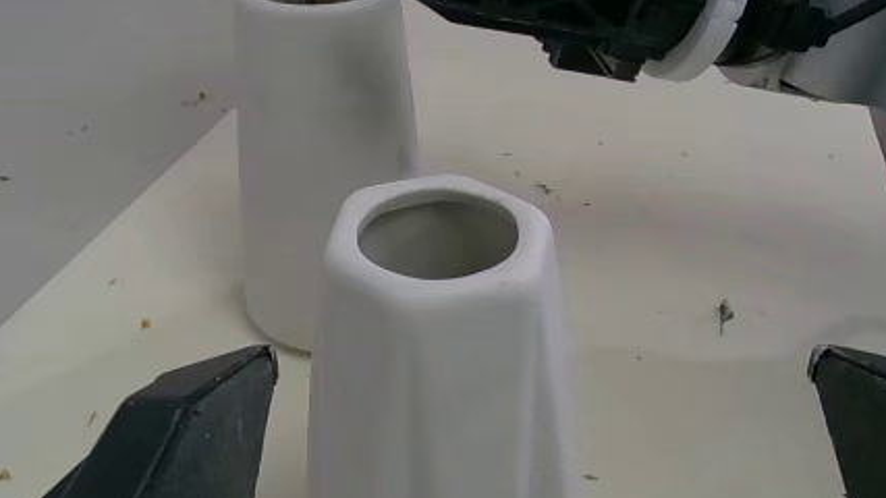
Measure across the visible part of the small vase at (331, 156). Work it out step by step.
Actual span ~ 6.2 cm
Opposite edges: (240, 159), (414, 154)
Span in pixels = sqrt((414 - 240)**2 + (159 - 154)**2) = 174 px
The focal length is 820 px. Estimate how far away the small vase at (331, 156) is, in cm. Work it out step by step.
Distance from the camera = focal length * actual span / span in pixels = 820 * 6.2 / 174 = 29.2 cm
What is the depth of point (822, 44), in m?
0.271
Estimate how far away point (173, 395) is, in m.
0.080
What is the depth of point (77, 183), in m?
0.433
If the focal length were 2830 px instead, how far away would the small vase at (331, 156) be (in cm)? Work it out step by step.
Distance from the camera = focal length * actual span / span in pixels = 2830 * 6.2 / 174 = 100.8 cm
